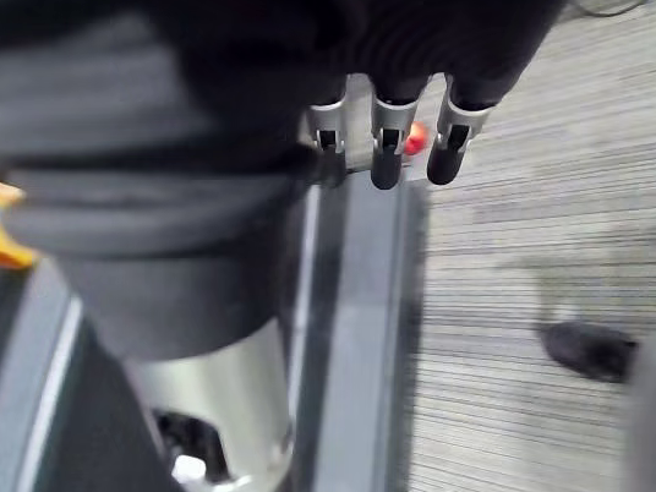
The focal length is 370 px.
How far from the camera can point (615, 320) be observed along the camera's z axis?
0.500m

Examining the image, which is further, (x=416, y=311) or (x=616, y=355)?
(x=416, y=311)

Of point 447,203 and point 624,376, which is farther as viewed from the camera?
point 447,203

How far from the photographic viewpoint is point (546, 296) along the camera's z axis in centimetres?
55.3

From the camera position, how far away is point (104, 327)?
85 mm

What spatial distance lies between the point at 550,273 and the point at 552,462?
0.265m

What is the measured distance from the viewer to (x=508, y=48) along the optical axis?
73 mm

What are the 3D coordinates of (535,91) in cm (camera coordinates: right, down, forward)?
(36.2, -26.9, 64.2)

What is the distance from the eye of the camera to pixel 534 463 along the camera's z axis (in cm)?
50.8

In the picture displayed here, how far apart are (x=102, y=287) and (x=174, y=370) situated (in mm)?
27

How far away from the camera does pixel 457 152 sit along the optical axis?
14.9 centimetres

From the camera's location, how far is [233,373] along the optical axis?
0.307ft

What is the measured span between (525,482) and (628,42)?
0.690m

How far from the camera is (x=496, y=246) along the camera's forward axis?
0.611 m

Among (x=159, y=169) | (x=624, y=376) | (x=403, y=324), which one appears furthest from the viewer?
(x=403, y=324)

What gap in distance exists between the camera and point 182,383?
0.092m

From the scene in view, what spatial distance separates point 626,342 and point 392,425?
0.359 meters

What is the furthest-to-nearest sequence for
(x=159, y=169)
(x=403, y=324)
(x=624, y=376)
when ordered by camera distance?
(x=403, y=324)
(x=624, y=376)
(x=159, y=169)

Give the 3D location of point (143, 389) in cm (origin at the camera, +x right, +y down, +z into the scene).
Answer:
(-4.8, 3.7, 9.6)

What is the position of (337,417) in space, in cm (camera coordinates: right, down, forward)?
(1.6, 28.3, 60.3)

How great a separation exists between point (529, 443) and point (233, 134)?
24.65 inches

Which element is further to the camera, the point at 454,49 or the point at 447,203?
the point at 447,203

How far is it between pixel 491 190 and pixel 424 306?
234mm
